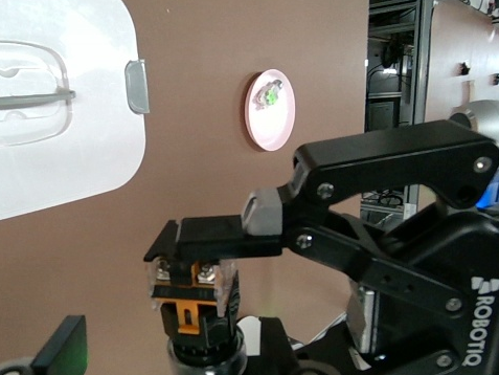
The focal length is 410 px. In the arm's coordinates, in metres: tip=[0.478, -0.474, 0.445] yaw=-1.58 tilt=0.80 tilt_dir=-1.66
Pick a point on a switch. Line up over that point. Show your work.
Switch: at (195, 299)
Where the gripper would land: (172, 347)
Error right in the picture ≈ -0.005 m, ignoring height (the point only appears right of the landing spot because of the viewpoint)
Error up in the picture ≈ 0.028 m
Picture right, in the arm's axes = (cos(yaw), sin(yaw)) = (cos(-1.58), sin(-1.58)) = (-0.009, -1.000)
Picture up, in the arm's axes = (-sin(yaw), cos(yaw)) = (1.000, -0.009)
Move = error right × picture right + error up × picture up = -0.005 × (-0.009, -1.000) + 0.028 × (1.000, -0.009) = (0.028, 0.005) m
Goal = tip + move = (0.478, -0.474) + (0.028, 0.005) = (0.506, -0.469) m
Length of the move = √(0.028² + 0.005²) = 0.028 m
Lined up before moving (within 0.02 m)? 0.028 ≥ 0.02, so no
